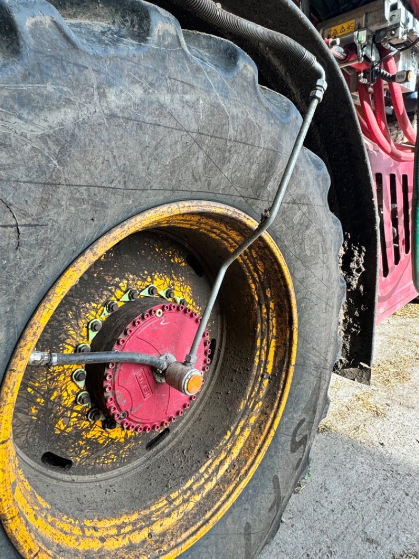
(1) the camera and the spot at pixel [78, 70] less than 1 meter apart?
Solution: No.
(2) is the red hub cover at [139, 380] behind the red hose at [376, 128] depth-wise
Solution: No.
(3) How far from the camera would you say the hydraulic hose at [95, 358] is? Give it in m.
Solution: 1.49
